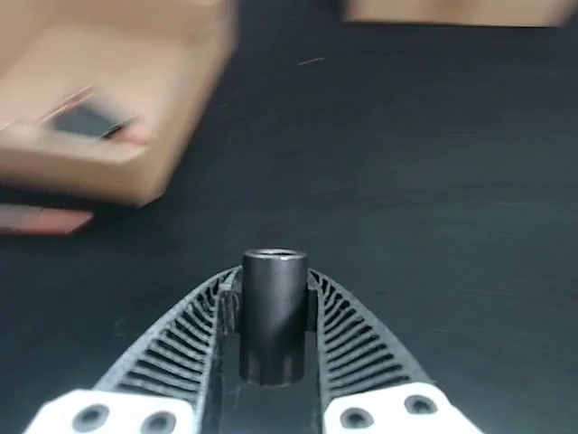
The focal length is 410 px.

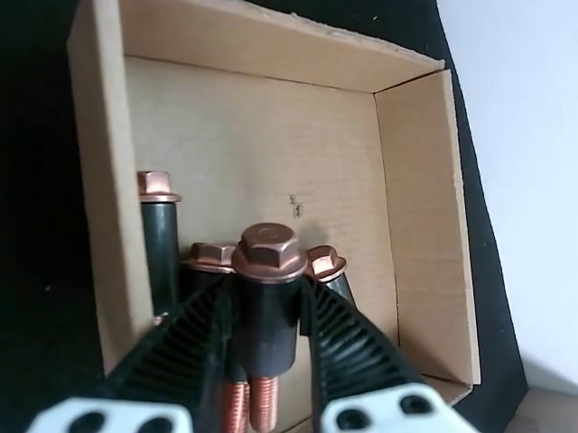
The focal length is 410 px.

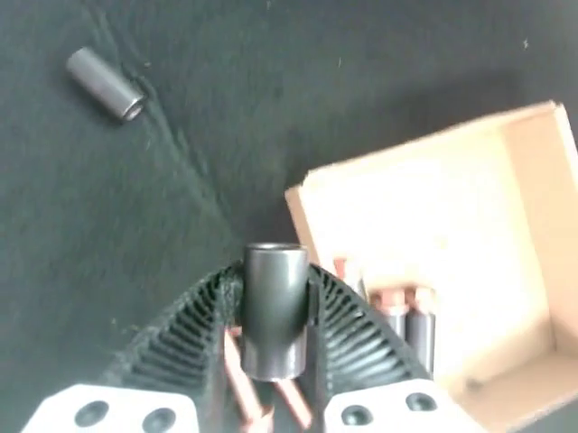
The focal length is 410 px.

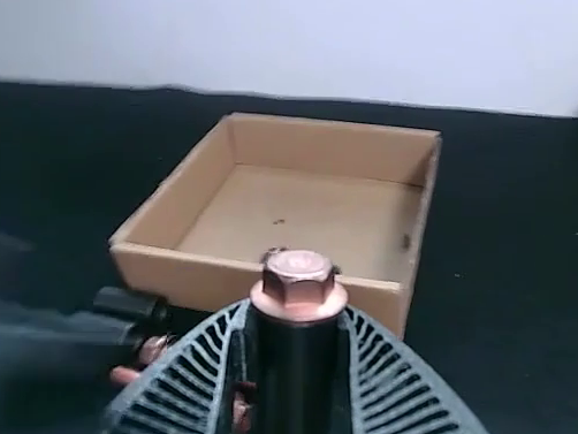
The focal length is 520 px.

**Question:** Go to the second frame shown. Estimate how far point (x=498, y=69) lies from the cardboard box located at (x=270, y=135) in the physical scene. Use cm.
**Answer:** Close to 17.4 centimeters.

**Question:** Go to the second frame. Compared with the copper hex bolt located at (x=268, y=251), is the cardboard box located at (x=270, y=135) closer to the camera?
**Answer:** No.

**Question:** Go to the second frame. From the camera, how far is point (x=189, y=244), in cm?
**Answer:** Roughly 16.8 centimeters from the viewpoint.

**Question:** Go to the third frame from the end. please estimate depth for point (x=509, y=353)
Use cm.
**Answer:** Roughly 33.7 centimeters from the viewpoint.

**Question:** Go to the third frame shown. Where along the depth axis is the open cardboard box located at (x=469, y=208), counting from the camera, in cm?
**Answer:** Roughly 27.7 centimeters.

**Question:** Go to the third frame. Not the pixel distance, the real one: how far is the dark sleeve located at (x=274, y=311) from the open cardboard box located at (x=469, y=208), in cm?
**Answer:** Roughly 20.6 centimeters.

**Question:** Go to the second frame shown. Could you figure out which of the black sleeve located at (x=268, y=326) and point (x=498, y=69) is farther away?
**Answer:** Point (x=498, y=69) is the more distant one.

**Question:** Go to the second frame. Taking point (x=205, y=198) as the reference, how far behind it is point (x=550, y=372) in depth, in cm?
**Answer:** Depth difference is 15.2 centimeters.

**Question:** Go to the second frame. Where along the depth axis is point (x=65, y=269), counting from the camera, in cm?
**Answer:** Depth: 14.2 centimeters.

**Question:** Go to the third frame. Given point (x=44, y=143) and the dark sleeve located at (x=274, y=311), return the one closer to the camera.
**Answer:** The dark sleeve located at (x=274, y=311) is the nearer one.

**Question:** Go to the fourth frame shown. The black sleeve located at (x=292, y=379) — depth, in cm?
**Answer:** 11.9 centimeters or so.

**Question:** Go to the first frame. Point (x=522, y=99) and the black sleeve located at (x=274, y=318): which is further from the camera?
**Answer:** I think point (x=522, y=99).

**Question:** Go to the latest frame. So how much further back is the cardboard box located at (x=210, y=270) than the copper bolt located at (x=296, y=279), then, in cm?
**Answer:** It's 16.5 centimeters deeper.

